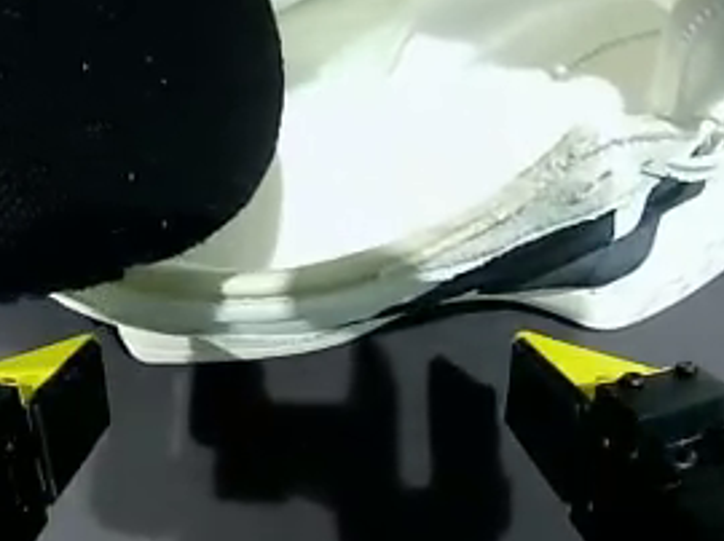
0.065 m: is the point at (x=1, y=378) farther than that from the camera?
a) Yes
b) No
a
